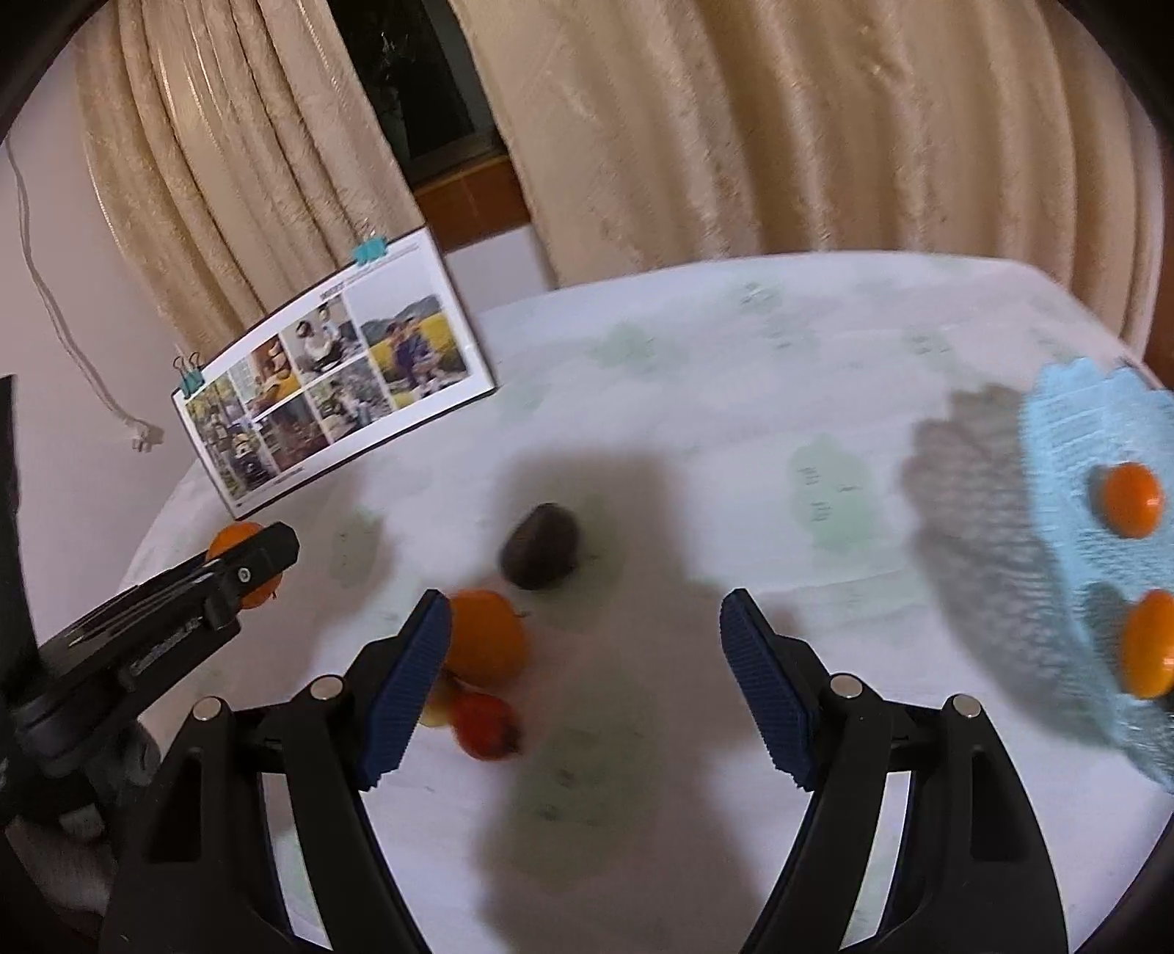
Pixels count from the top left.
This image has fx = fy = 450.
Q: Teleop here, how wide is the dark fruit at (540, 555) so I can set the jaws?
A: 40 millimeters
Q: How far off is the dark fruit at (540, 555) from whoever took this picture?
A: 186 millimeters
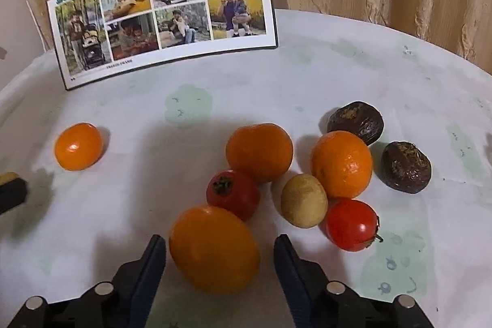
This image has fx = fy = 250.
Q: Teleop here, how wide is the orange fruit at (214, 249) so I can set the jaws?
A: 42 millimeters
Q: How far off is the orange fruit at (214, 249) from whoever took this picture?
A: 97 millimeters
